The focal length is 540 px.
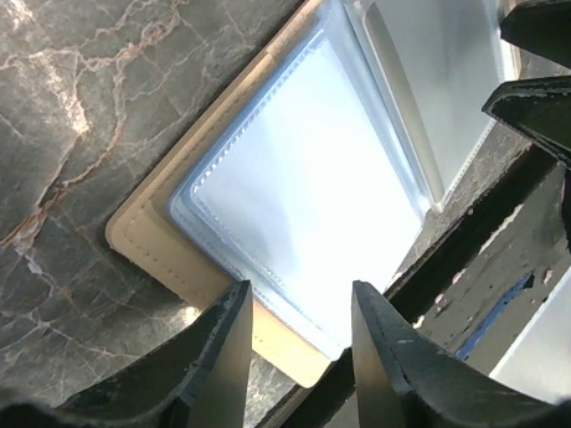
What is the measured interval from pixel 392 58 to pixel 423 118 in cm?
3.0

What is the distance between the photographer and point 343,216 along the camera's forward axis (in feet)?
0.557

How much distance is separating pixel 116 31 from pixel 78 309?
0.061 meters

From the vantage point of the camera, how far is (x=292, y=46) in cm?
13.7

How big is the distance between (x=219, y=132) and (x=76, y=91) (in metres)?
0.035

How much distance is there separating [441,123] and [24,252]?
0.141 metres

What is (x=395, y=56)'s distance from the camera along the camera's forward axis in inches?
6.30

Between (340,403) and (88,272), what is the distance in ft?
0.455

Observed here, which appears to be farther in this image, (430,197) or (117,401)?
(430,197)

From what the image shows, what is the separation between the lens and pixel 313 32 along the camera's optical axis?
13.8cm

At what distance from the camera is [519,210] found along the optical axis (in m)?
0.282

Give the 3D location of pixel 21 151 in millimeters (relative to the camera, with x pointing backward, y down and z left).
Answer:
(-104, -12, 50)

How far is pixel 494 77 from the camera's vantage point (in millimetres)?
208

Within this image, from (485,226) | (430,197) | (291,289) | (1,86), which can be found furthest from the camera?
(485,226)

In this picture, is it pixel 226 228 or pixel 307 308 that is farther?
pixel 307 308

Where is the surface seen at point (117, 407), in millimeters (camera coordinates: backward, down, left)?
(-67, 24, 21)

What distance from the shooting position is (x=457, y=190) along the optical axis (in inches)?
8.96

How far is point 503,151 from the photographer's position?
247mm

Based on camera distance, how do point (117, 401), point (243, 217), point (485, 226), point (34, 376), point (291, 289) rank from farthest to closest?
point (485, 226)
point (291, 289)
point (243, 217)
point (34, 376)
point (117, 401)

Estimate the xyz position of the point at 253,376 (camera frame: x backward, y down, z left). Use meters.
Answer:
(-0.175, 0.053, 0.010)

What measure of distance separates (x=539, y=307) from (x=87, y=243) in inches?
12.96

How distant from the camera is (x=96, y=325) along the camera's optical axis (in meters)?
0.128

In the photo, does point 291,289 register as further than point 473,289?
No
